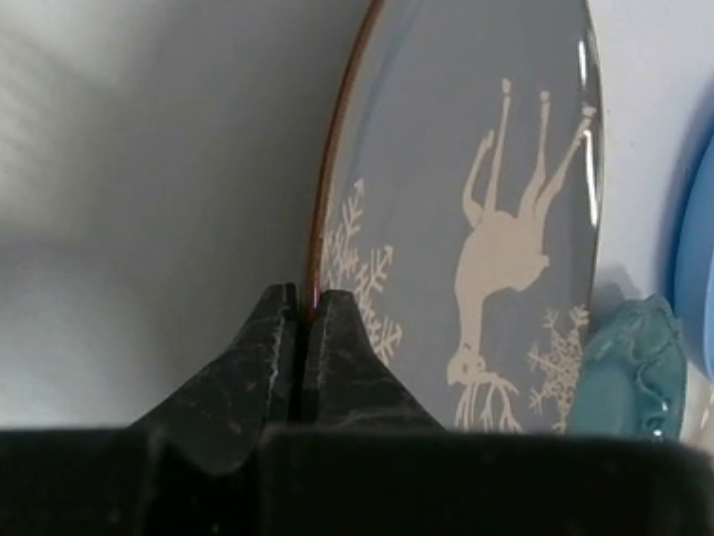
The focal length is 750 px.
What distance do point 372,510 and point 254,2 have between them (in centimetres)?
16.0

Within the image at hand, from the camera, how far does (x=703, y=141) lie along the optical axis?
1.448 ft

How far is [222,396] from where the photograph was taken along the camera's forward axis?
9.0cm

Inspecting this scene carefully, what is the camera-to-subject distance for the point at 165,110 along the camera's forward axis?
162 millimetres

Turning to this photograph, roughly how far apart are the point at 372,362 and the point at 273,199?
9.7 cm

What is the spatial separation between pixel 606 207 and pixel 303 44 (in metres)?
0.213

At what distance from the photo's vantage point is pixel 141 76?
0.510 ft

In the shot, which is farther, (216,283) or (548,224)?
(548,224)

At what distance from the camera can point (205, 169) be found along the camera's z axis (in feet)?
0.571

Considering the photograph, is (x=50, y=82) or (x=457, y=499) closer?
(x=457, y=499)

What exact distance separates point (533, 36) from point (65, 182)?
15.5cm

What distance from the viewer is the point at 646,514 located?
1.30 inches

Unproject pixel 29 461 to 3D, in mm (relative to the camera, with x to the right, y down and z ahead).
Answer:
(-15, 9, 34)

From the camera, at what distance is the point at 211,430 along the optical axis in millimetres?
79

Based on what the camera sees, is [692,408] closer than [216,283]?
No

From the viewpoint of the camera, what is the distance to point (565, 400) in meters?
0.302

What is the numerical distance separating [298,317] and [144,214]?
0.056m

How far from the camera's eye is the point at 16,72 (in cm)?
13.5

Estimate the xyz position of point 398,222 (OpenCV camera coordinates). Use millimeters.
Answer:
(11, -12, 200)

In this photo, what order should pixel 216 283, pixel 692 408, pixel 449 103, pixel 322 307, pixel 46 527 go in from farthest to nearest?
pixel 692 408
pixel 449 103
pixel 216 283
pixel 322 307
pixel 46 527

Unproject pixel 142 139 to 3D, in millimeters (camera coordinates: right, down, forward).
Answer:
(-46, -28, 159)

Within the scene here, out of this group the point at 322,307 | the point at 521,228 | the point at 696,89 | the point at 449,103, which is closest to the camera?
the point at 322,307
